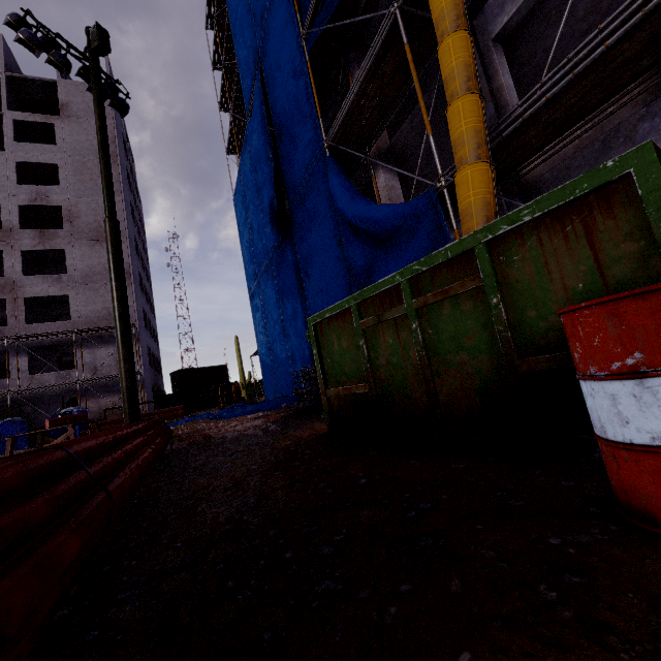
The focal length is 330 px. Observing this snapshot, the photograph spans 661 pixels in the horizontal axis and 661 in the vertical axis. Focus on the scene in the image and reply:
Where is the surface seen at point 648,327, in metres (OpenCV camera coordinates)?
(1.18, -0.01, 1.23)

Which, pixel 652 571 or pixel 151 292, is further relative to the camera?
pixel 151 292

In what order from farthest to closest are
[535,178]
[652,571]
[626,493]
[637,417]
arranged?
[535,178] > [626,493] > [637,417] > [652,571]

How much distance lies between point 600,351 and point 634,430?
317 mm

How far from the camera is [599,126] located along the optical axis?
5.40 metres

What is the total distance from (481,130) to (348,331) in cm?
298

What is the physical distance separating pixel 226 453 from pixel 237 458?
571 mm

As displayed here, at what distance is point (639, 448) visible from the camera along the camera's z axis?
1.27m

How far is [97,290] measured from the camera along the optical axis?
28.1 metres

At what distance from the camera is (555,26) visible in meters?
7.42

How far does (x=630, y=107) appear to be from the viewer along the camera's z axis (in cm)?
502

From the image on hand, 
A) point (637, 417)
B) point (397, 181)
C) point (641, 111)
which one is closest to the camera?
point (637, 417)

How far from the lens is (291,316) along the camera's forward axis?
15625 mm

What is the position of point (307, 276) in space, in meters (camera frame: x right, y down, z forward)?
(-0.92, -2.15, 13.09)

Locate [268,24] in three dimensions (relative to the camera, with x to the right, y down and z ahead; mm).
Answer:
(-2580, -12646, 13648)

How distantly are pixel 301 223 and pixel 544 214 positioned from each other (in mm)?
11654

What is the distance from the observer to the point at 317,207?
11.4m

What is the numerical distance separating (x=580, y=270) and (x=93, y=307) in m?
33.5

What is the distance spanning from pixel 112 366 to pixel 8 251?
39.4ft

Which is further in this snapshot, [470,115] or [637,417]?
[470,115]

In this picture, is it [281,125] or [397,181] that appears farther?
[281,125]

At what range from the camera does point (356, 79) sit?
27.6 ft

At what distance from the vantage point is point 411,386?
325 centimetres
